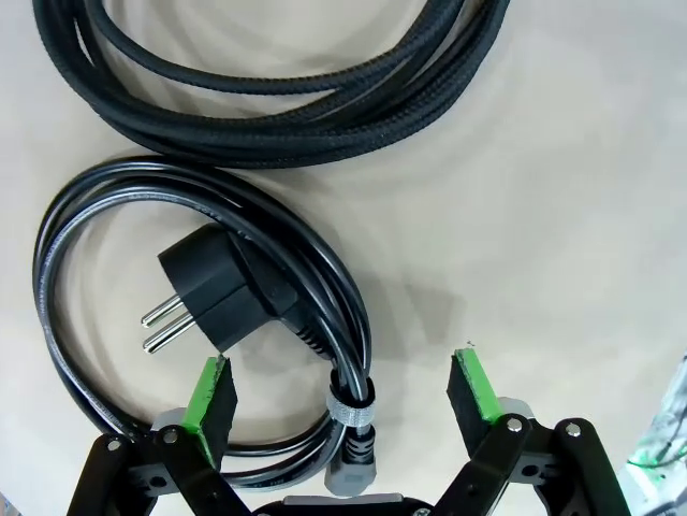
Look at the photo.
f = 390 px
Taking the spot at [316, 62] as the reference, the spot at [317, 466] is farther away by 4.8 cm.
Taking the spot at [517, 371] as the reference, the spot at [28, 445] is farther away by 2.7 cm.
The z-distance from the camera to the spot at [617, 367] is 16.9 cm.
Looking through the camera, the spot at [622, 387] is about 17.6 cm away.
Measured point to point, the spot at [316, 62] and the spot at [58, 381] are 19.6 cm apart.
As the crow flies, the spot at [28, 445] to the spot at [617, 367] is 38.3 cm.
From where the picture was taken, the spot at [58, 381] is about 16.1 cm away.
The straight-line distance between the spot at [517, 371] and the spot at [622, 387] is 8.4 cm.
